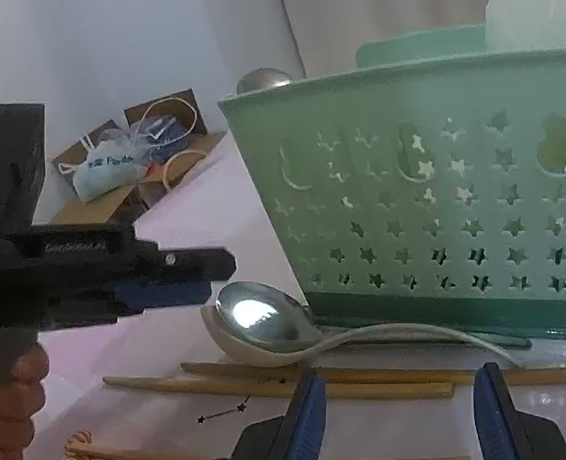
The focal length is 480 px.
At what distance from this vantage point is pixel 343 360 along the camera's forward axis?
249 mm

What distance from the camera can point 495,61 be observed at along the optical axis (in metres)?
0.147

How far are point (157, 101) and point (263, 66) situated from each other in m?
0.341

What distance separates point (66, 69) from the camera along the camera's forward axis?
1400 millimetres

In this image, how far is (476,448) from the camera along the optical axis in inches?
6.93

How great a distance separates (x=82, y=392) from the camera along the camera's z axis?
315 mm

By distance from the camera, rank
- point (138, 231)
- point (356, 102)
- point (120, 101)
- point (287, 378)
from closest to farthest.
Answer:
point (356, 102), point (287, 378), point (138, 231), point (120, 101)

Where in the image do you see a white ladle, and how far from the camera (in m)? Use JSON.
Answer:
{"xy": [550, 1], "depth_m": 0.158}

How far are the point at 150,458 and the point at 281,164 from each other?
0.174m

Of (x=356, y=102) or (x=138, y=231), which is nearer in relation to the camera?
(x=356, y=102)

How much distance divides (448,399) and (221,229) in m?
0.283

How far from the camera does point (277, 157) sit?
0.223 m

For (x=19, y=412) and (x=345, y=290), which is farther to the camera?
(x=345, y=290)

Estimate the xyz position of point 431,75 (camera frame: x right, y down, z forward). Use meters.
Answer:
(0.052, -0.057, 0.163)

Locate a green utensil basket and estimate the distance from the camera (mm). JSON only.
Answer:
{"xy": [448, 188], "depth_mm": 188}

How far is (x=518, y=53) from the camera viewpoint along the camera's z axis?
14.1 centimetres

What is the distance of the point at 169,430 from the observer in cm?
25.5

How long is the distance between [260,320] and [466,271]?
4.54 inches

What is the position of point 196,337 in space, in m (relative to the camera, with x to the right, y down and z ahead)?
(-0.061, 0.072, 0.320)

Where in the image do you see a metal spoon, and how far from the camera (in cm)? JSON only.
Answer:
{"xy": [266, 324], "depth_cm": 26.1}
